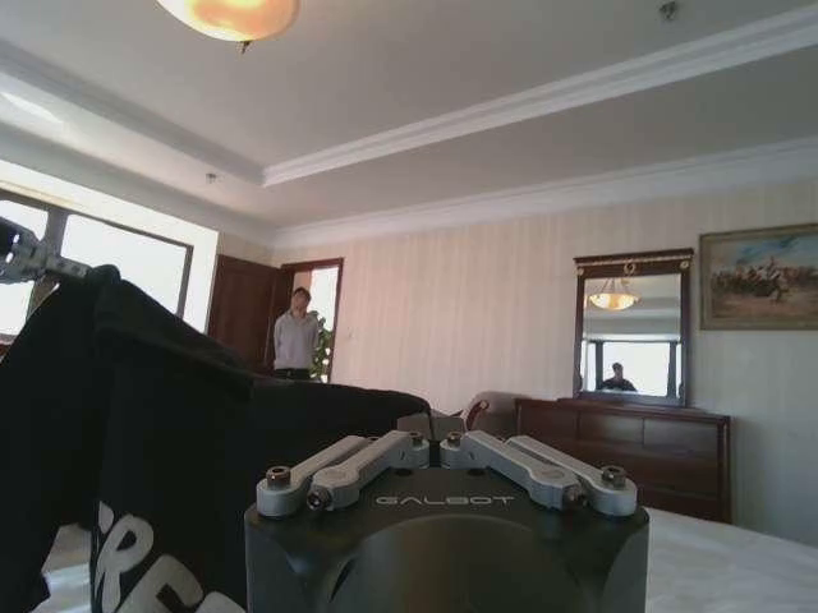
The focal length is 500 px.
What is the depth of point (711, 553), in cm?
93.2
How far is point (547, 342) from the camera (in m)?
3.625
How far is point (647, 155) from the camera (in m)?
3.219
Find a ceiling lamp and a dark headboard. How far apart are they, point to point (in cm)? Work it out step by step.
Ceiling lamp: pixel (615, 299), depth ≈ 334.3 cm
Dark headboard: pixel (671, 450), depth ≈ 262.3 cm
Gap in the image plane ≈ 81.2 cm
Depth gap = 334.3 - 262.3 = 72.0 cm
Straight-line distance = sqrt(gap in the image plane^2 + depth gap^2) = sqrt(81.2^2 + 72.0^2) = 108.5 cm
